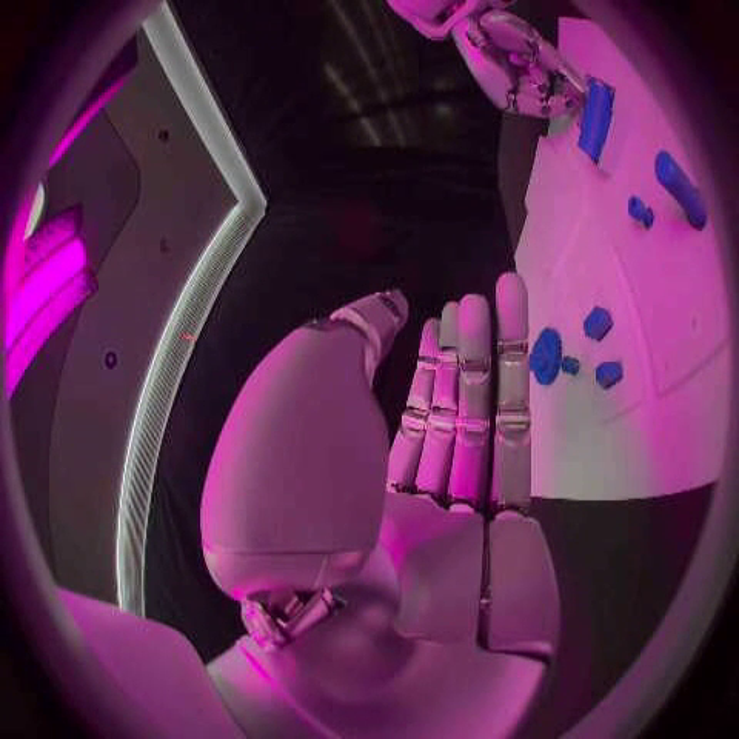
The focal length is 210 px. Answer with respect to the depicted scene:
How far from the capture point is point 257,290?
1.163m

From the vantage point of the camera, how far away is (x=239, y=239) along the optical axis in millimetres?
1412

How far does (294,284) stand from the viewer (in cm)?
107.4

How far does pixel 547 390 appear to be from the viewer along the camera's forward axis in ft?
0.681

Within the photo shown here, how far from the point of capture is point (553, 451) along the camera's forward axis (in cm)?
17.4

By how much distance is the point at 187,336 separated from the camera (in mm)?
1129

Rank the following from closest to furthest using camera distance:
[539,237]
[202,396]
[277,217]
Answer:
[539,237], [202,396], [277,217]

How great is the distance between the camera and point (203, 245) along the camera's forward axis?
1221 mm

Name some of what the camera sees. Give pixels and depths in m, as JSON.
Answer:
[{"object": "gear", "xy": [547, 353], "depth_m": 0.194}]

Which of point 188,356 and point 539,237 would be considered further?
point 188,356

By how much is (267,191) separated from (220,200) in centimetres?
44.0

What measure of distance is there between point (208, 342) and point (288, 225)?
0.860 m

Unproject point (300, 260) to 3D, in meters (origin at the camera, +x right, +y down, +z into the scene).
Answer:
(-0.403, -0.508, 1.123)

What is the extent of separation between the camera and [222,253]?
1318 mm

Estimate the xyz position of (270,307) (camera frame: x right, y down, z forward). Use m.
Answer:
(-0.560, -0.281, 1.078)

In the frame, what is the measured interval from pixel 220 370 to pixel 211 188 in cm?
129.6

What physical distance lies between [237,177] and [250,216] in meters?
0.346

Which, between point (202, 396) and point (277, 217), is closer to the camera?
point (202, 396)
